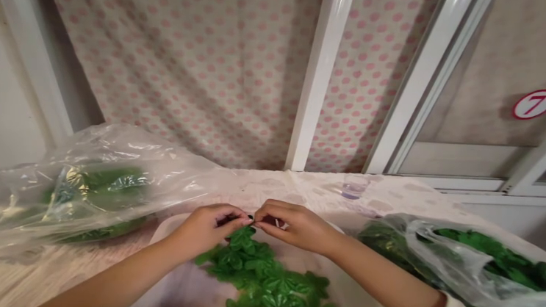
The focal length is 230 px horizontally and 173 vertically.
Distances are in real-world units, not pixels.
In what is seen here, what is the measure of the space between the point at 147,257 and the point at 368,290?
25.1 centimetres

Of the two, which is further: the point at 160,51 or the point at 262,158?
the point at 262,158

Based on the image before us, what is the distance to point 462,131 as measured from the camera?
37.72 inches

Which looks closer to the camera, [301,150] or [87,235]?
[87,235]

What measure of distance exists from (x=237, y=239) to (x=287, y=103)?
0.633 meters

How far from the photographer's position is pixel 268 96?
2.523 feet

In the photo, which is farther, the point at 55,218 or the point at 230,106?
the point at 230,106

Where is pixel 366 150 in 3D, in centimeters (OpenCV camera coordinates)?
(34.1, -0.9, 93.9)

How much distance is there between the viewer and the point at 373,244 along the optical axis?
37.3 cm

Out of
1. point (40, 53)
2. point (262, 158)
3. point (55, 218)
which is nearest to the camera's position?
point (55, 218)

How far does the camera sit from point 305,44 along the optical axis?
73.3 cm

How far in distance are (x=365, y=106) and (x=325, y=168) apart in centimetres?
32.9

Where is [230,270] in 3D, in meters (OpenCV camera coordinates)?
(-0.062, 0.229, 0.314)

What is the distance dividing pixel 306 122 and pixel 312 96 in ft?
0.317

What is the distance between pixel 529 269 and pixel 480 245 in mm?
71

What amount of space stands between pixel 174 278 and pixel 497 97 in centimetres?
112.5

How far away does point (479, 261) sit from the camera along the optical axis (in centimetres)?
28.1

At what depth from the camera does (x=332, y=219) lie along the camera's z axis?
508 mm

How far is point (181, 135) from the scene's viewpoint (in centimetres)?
81.6

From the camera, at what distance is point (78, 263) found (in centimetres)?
29.5

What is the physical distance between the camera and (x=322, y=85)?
69.1cm

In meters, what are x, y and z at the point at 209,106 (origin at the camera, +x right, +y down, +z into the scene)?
(-0.218, -0.210, 0.780)

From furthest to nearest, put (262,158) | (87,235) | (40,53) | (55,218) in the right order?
(262,158) → (40,53) → (87,235) → (55,218)
